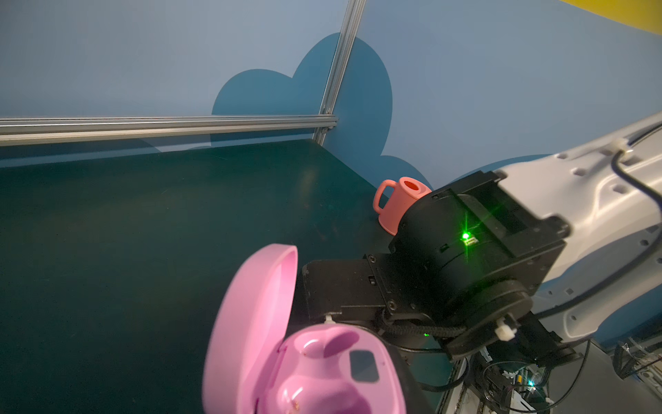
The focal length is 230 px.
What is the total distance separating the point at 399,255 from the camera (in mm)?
177

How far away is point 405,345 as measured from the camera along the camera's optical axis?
0.15 meters

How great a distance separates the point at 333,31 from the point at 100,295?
76.2 centimetres

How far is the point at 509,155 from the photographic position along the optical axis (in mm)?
537

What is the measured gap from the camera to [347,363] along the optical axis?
73 mm

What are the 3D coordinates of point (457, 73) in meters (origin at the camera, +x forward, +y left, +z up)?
(0.552, -0.312, 0.337)

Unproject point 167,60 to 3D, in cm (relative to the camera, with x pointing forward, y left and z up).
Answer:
(45.8, 31.5, 30.4)

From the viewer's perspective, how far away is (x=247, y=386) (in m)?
0.07

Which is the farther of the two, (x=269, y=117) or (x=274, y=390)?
(x=269, y=117)

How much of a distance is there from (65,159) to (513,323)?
657 mm

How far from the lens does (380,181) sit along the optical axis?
2.489ft

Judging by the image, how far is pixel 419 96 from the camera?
61.6cm

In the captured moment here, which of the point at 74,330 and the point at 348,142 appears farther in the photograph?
the point at 348,142

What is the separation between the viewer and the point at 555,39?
44.5 cm

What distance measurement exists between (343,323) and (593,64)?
649mm

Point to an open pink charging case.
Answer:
(304, 366)

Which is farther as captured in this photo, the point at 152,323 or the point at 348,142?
the point at 348,142

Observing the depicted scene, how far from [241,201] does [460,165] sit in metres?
0.55
